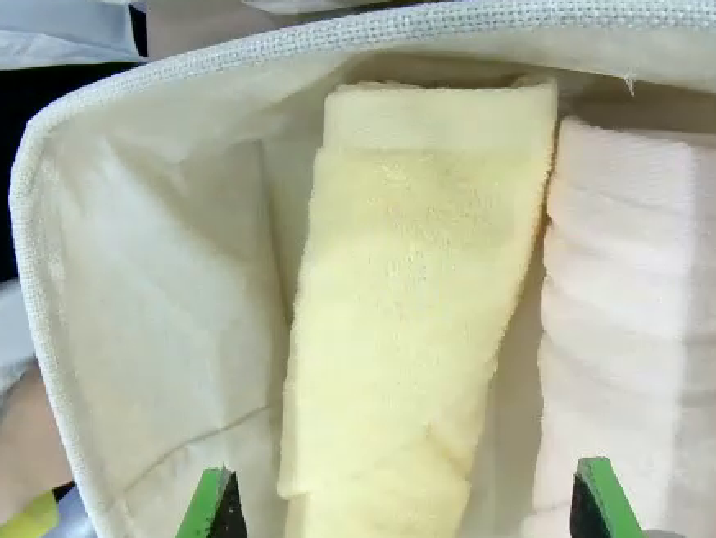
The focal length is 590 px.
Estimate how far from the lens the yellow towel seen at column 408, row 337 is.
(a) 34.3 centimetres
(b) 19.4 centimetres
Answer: b
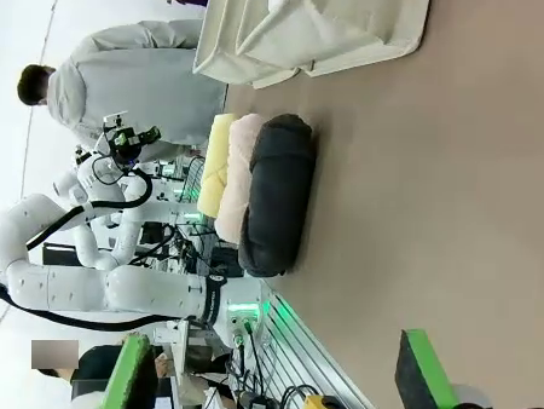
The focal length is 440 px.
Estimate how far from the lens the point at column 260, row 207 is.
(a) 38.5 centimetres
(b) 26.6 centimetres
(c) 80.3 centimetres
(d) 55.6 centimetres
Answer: d
